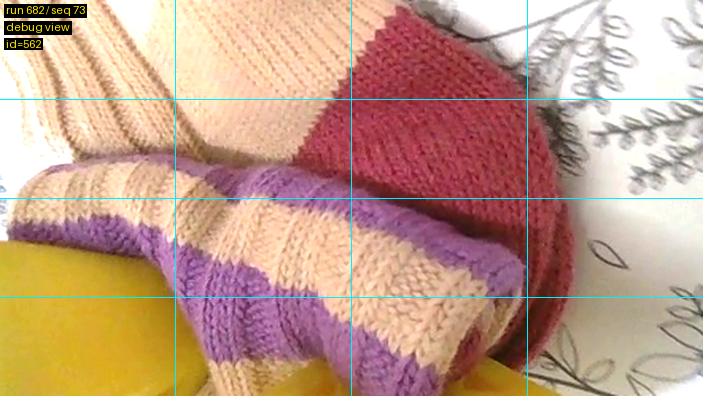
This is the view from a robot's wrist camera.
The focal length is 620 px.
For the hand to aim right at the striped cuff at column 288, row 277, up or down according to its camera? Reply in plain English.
The gripper should go up.
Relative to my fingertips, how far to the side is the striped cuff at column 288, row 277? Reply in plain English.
Around 0.014 m to the left.
